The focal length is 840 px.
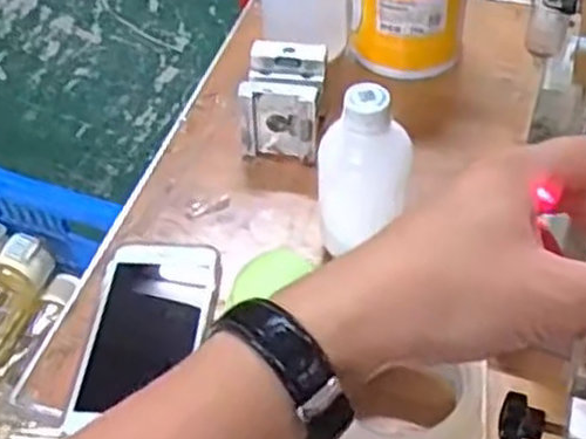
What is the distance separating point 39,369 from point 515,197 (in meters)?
0.38

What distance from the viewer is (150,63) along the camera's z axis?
1.93m

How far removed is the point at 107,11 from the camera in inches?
81.52

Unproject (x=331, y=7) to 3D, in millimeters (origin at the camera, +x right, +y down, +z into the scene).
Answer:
(35, -192, 756)

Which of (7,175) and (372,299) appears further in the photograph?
(7,175)

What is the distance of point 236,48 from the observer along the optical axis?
0.79 metres

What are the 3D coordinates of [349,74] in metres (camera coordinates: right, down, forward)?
(0.056, -0.143, 0.819)

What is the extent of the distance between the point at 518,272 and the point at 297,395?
9.3 cm

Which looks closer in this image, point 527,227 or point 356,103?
point 527,227

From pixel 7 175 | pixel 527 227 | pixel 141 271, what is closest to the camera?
pixel 527 227

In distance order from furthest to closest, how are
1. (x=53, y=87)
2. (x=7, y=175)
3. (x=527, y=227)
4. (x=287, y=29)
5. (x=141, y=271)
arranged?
(x=53, y=87) → (x=7, y=175) → (x=287, y=29) → (x=141, y=271) → (x=527, y=227)

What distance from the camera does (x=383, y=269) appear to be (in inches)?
12.30

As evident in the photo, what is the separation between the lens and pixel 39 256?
1122 millimetres

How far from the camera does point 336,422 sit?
1.012 ft

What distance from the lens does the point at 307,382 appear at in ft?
0.97

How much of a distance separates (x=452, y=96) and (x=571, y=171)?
0.44 metres

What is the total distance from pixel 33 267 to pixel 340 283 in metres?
0.88

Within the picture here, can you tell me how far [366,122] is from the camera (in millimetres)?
529

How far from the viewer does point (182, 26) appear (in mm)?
2017

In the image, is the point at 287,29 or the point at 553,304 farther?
the point at 287,29

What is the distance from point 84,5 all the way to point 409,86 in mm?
1486

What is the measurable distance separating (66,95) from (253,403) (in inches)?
65.96

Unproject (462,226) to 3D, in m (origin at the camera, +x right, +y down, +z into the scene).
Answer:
(0.065, 0.003, 0.319)
